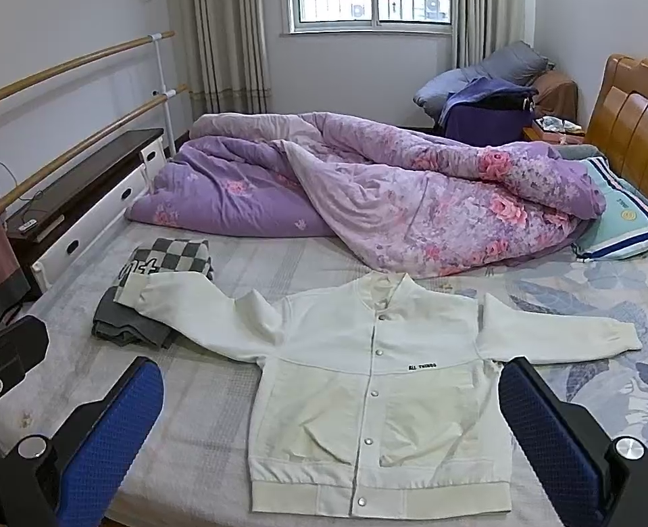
nearer of point (228, 65) and point (121, 241): point (121, 241)
point (639, 256) or point (357, 86) nearer camera: point (639, 256)
point (349, 433) camera depth (metres): 0.75
nearer the camera, point (214, 180) or point (492, 48): point (214, 180)
